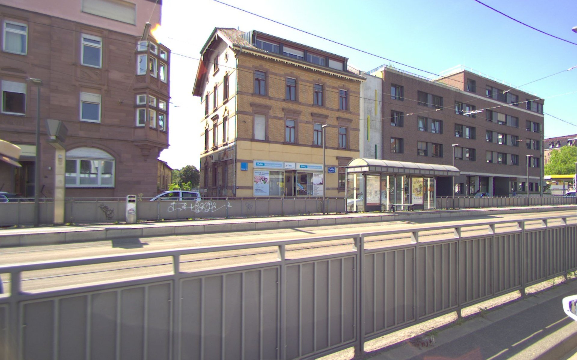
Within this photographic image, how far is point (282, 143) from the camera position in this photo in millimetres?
26051

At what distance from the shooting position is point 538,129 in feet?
172

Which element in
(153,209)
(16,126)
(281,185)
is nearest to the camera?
(153,209)

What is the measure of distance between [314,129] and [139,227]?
21.3m

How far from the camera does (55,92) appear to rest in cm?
1794

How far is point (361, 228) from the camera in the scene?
11.7 m

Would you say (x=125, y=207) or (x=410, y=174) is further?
(x=410, y=174)

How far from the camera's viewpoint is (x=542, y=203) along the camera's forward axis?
2621 centimetres

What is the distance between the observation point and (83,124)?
18663 millimetres

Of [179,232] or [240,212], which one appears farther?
[240,212]

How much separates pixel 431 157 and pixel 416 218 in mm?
23860

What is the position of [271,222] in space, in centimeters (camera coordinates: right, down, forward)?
(-78, 157, 1202)

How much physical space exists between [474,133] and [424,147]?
36.5 ft

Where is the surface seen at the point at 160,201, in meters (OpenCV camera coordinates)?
(-5.29, 0.76, 12.00)

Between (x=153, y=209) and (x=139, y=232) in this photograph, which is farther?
(x=153, y=209)

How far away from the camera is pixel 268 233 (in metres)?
10.2

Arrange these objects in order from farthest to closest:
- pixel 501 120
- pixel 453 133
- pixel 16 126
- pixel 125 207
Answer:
pixel 501 120 > pixel 453 133 > pixel 16 126 > pixel 125 207

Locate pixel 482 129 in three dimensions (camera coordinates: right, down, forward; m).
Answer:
(27.68, -7.37, 42.77)

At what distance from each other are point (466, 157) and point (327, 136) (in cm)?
2441

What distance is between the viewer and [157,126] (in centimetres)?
2107

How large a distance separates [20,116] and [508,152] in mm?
59175

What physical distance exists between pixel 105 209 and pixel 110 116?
1090cm

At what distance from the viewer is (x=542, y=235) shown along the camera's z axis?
4.34 meters
